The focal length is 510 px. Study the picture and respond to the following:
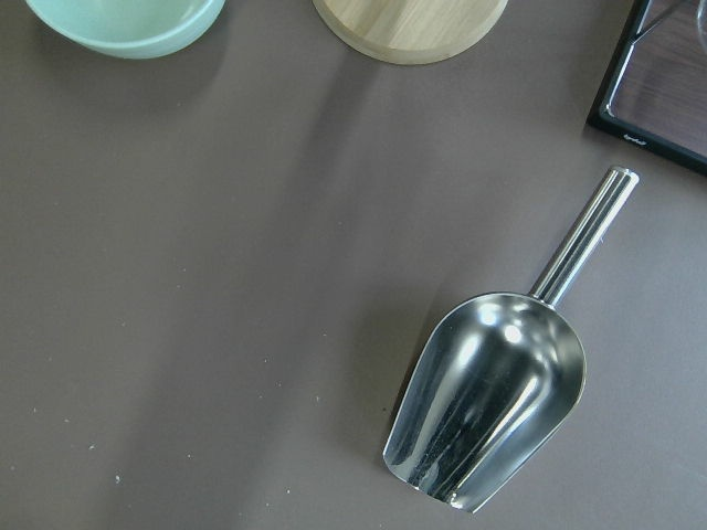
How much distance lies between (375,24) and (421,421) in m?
0.27

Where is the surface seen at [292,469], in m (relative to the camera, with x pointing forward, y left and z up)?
(0.342, 0.042, -0.138)

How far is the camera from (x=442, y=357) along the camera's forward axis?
0.32 meters

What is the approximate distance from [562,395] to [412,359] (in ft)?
0.32

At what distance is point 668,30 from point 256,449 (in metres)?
0.41

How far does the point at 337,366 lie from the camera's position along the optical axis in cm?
34.8

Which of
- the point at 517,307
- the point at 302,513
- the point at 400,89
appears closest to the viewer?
the point at 517,307

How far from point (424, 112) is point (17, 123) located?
28.5 centimetres

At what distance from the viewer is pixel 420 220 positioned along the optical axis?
356 millimetres

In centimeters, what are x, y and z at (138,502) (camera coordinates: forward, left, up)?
(33.8, 14.3, -15.9)

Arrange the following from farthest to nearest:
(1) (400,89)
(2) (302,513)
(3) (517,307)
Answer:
(1) (400,89) > (2) (302,513) > (3) (517,307)

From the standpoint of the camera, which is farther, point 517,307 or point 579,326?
point 579,326

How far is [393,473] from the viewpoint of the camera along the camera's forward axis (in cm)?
33.7

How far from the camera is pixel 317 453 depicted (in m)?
0.34

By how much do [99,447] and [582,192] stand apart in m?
0.37

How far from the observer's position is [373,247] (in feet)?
1.16

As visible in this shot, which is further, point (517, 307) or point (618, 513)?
point (618, 513)

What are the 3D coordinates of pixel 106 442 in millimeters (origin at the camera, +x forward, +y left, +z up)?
(340, 166, -119)

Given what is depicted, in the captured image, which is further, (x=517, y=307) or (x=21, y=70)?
(x=21, y=70)

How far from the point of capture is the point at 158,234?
351mm

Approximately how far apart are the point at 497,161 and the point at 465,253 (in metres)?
0.07

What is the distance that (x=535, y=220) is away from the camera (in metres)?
0.36

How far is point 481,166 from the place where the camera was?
36.0cm
